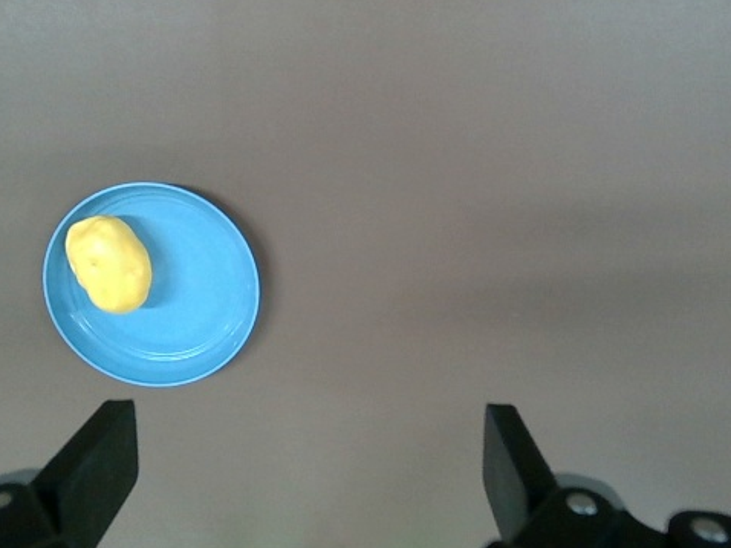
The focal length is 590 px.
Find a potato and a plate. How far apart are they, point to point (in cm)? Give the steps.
Potato: at (109, 262), depth ≈ 50.6 cm
Plate: at (191, 293), depth ≈ 56.4 cm
Gap in the image plane ≈ 6.5 cm
Depth gap = 56.4 - 50.6 = 5.8 cm
Distance = √(gap in the image plane² + depth gap²) = √(6.5² + 5.8²) = 8.7 cm
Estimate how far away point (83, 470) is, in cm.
12.0
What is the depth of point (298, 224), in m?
0.55
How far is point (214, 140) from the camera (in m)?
0.54
